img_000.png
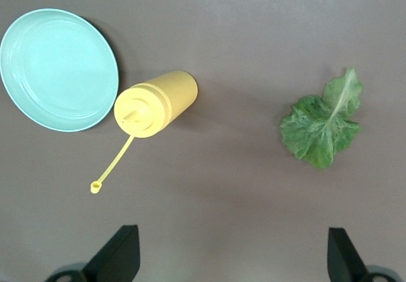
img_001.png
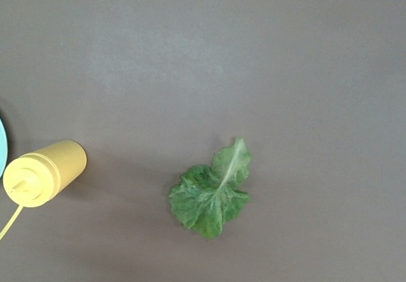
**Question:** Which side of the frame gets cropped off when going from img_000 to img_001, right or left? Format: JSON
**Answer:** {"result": "left"}

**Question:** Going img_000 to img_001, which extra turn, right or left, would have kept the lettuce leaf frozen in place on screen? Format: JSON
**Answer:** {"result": "left"}

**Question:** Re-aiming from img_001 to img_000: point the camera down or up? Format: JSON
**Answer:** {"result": "down"}

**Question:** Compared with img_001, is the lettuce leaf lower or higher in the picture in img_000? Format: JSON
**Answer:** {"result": "higher"}

